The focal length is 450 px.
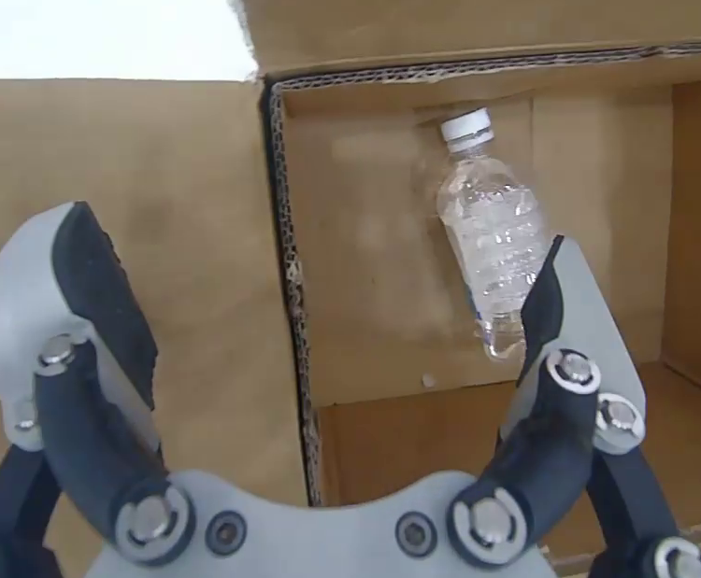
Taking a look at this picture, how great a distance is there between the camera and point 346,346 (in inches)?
13.65

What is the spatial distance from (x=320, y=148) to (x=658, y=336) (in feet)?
1.02

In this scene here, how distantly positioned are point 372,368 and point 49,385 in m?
0.29

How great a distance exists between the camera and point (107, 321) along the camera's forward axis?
0.10m

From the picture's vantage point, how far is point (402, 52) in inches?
5.49

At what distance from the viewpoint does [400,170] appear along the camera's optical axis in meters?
0.31

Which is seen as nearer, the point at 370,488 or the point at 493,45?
the point at 493,45

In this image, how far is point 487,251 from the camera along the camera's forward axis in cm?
30.5

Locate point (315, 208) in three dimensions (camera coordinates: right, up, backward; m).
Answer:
(-0.025, 0.057, -0.314)

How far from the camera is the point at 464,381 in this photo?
365 mm

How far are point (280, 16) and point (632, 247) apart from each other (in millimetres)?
342

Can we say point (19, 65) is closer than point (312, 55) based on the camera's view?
No

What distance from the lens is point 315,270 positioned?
0.33 m

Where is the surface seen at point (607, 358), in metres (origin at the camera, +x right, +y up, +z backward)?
(0.051, -0.014, -0.094)

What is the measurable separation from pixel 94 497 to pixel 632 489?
0.09 metres

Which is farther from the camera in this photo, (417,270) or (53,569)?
(417,270)

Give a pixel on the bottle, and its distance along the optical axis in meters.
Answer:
(492, 227), 0.301 meters

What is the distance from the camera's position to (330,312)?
0.34 meters
